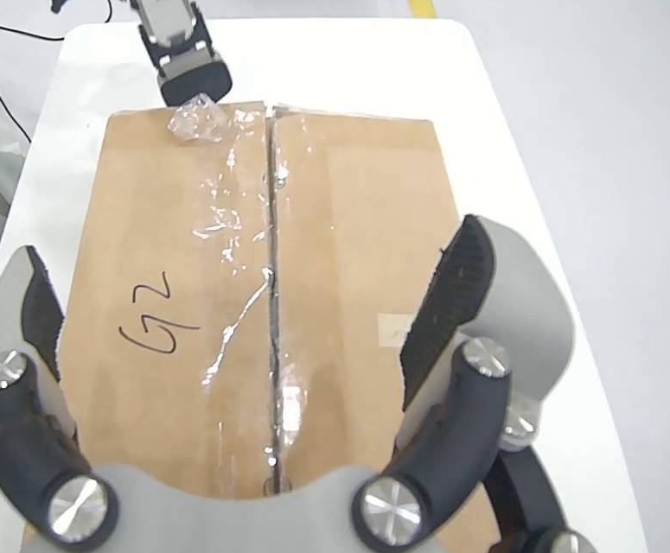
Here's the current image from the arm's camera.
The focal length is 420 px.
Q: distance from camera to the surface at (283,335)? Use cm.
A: 23.0 centimetres
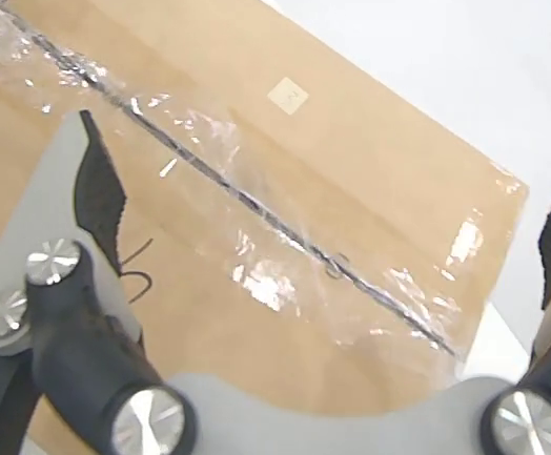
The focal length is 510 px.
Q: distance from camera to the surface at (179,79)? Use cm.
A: 27.9 centimetres
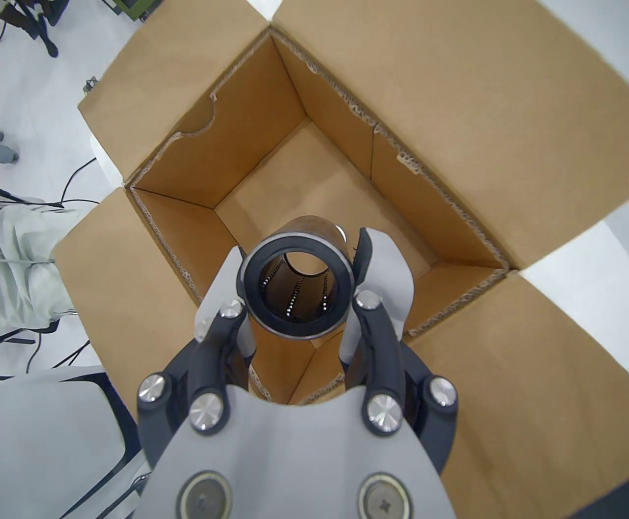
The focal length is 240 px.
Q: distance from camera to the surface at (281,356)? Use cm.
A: 28.3 centimetres
